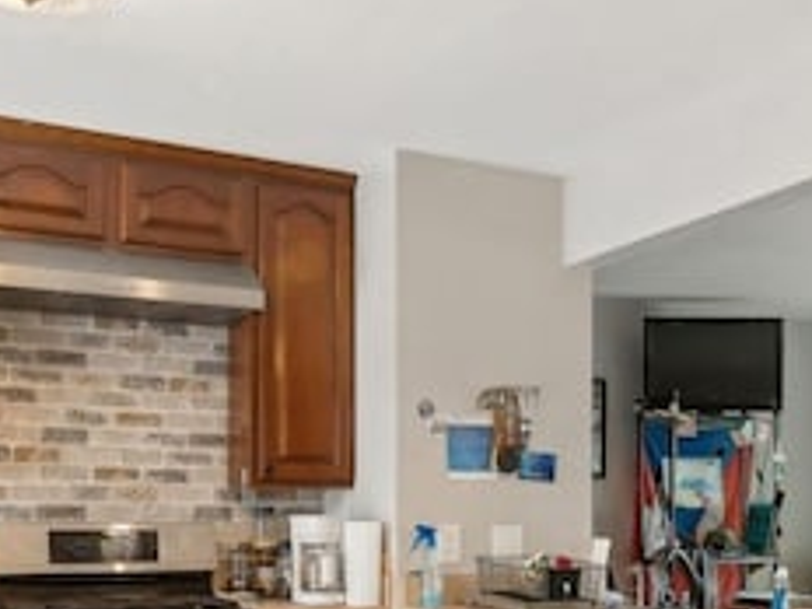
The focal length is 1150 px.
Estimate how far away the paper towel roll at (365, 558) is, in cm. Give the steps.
Edge pixels: (362, 519), (363, 607)
Actual size ~ 28.8 cm
Apparent size = sqrt((363 - 362)**2 + (607 - 519)**2) = 88 px
Distance = focal length * actual size / apparent size = 1150 * 28.8 / 88 = 376.4 cm
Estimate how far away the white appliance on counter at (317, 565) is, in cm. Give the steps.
Edge pixels: (315, 514), (318, 604)
Actual size ~ 30.3 cm
Apparent size = sqrt((318 - 315)**2 + (604 - 514)**2) = 90 px
Distance = focal length * actual size / apparent size = 1150 * 30.3 / 90 = 387.2 cm
